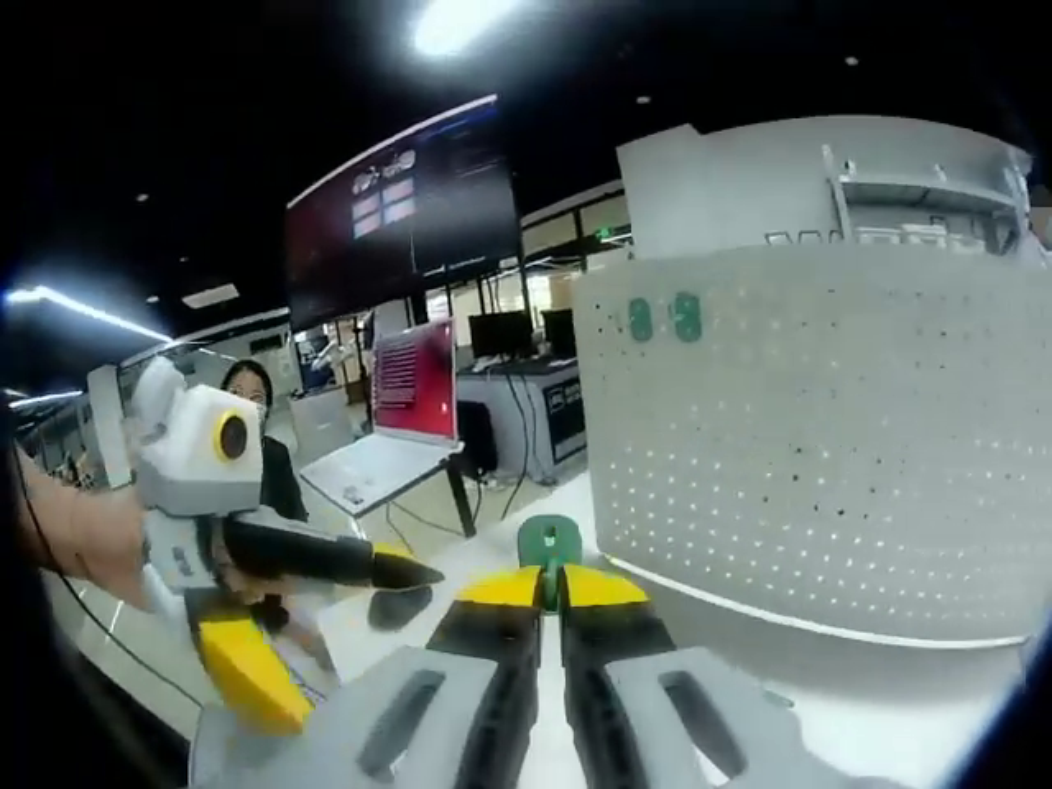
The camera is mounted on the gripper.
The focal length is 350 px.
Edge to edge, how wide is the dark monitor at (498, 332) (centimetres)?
36.9 centimetres

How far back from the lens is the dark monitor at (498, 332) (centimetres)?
288.0 centimetres

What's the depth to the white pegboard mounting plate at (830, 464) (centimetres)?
21.4 centimetres

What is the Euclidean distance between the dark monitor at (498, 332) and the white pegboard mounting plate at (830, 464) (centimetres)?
281.8 centimetres

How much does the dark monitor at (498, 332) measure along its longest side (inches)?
21.0 inches

